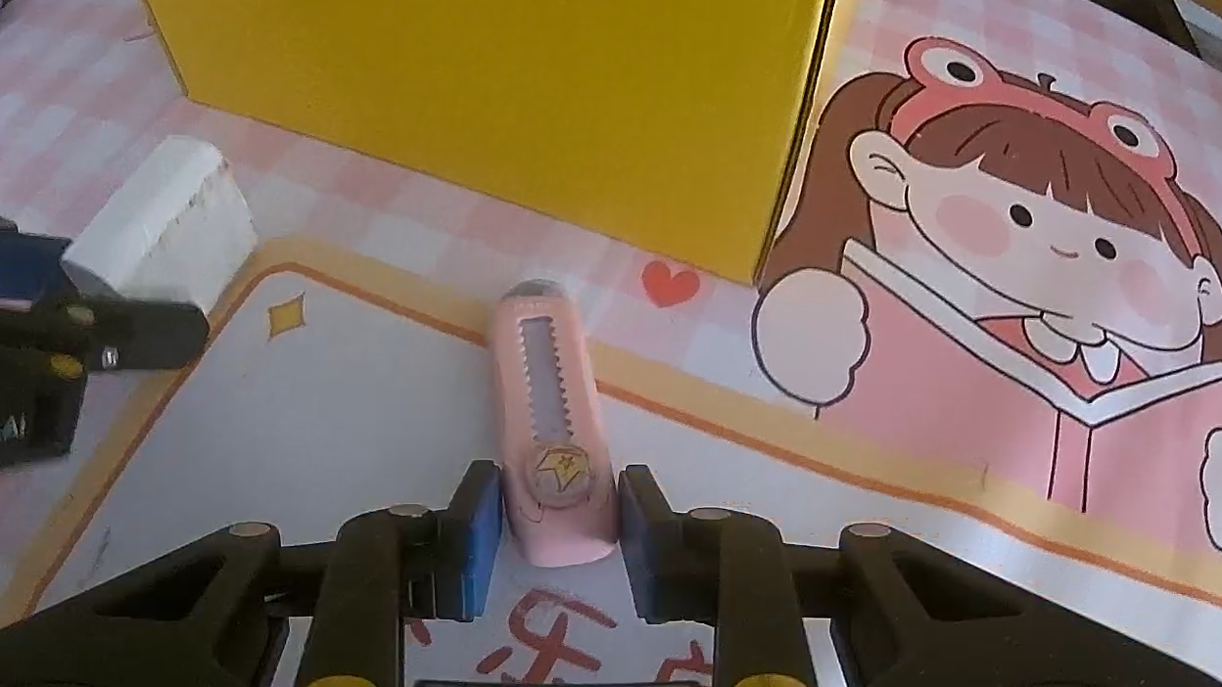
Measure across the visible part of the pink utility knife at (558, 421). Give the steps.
Actual size ≈ 2.1 cm
Endpoints: (498, 430), (600, 416)
Size in the image = sqrt((600 - 498)^2 + (430 - 416)^2) = 103 px
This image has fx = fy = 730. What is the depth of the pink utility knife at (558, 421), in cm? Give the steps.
Distance = focal length * actual size / size in the image = 730 * 2.1 / 103 = 14.9 cm
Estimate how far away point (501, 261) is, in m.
0.213
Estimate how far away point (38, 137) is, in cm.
27.0
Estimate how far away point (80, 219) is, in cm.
23.6
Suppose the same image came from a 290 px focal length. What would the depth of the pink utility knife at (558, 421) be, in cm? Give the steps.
Distance = focal length * actual size / size in the image = 290 * 2.1 / 103 = 5.9 cm
